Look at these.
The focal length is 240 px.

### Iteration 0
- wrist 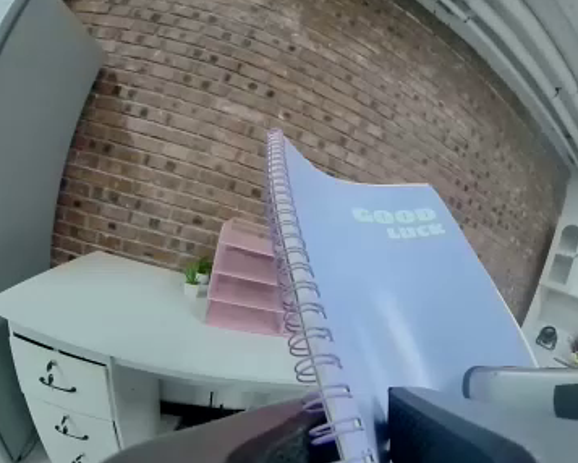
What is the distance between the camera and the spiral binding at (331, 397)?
~0.071 m

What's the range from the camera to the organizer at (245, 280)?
~0.713 m

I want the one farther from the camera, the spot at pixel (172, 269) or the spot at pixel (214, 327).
the spot at pixel (172, 269)

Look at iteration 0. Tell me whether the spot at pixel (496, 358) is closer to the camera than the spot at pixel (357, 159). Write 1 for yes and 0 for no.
1

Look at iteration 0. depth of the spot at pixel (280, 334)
~0.722 m


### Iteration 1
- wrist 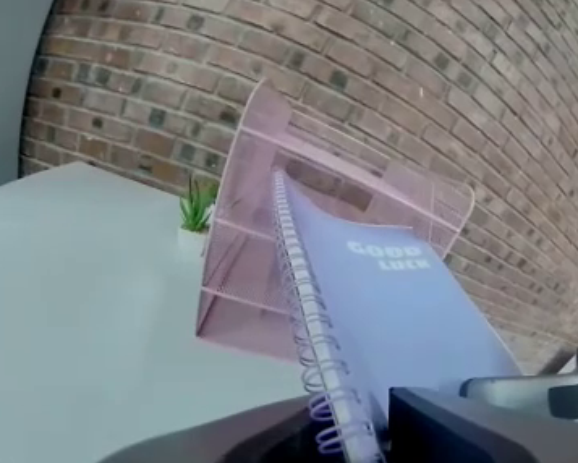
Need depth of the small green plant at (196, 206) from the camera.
~0.414 m


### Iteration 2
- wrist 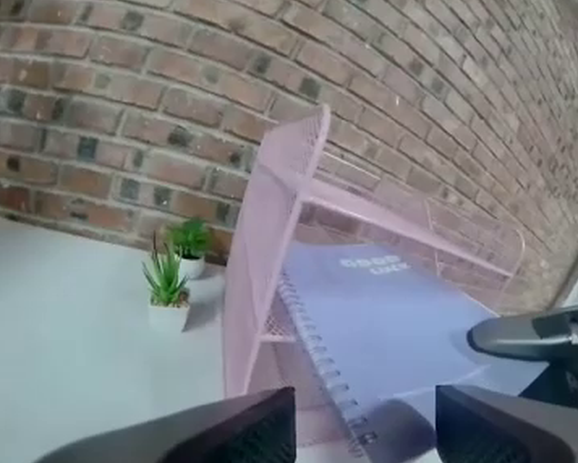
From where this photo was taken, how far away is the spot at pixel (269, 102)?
~0.467 m


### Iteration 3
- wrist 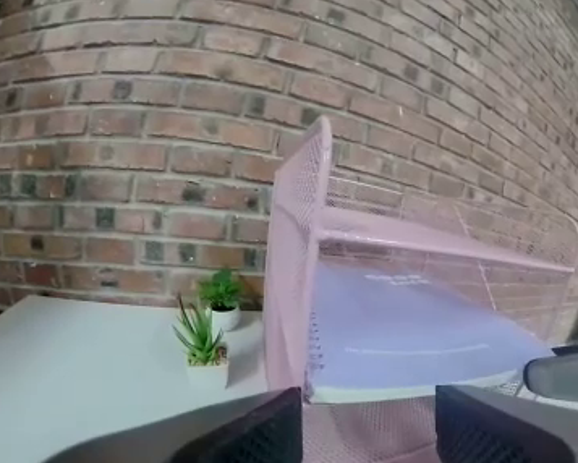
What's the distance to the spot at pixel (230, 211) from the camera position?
~0.483 m

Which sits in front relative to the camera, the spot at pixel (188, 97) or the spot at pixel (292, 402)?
the spot at pixel (292, 402)

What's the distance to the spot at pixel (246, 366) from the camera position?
~0.334 m

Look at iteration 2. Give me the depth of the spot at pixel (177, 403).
~0.224 m

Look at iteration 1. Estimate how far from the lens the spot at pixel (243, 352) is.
~0.292 m

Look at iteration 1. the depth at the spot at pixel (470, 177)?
~0.573 m

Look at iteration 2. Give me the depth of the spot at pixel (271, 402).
~0.075 m

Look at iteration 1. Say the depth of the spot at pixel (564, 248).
~0.614 m

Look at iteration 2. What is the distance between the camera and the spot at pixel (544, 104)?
~0.566 m

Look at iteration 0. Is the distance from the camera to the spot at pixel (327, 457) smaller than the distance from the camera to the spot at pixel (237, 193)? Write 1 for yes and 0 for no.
1

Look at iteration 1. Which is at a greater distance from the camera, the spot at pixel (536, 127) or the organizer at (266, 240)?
the spot at pixel (536, 127)

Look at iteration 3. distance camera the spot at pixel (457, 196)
~0.547 m

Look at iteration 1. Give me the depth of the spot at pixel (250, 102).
~0.192 m

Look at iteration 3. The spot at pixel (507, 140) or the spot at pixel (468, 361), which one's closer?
the spot at pixel (468, 361)

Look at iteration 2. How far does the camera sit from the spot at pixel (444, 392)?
~0.061 m

